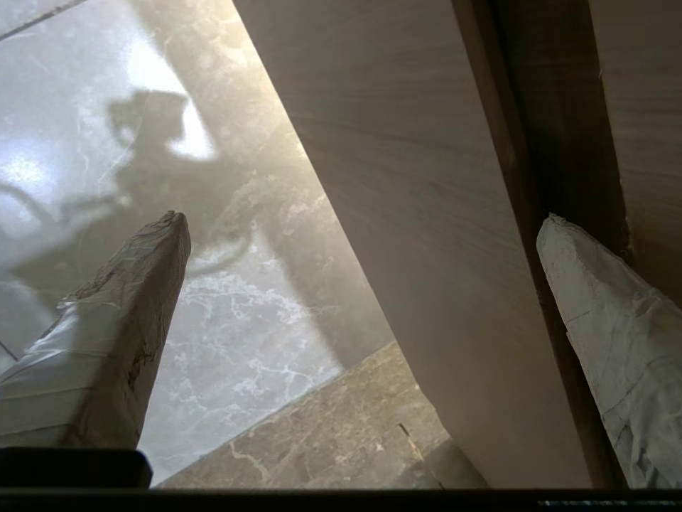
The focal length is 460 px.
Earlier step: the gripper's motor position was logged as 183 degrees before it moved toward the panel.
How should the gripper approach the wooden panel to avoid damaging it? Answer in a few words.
Slowly, without scraping its surface.

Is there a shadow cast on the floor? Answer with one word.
Yes

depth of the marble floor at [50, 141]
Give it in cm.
50.6

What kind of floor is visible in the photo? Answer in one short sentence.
It is a shiny, marble-patterned tile floor.

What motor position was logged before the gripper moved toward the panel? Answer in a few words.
183 degrees

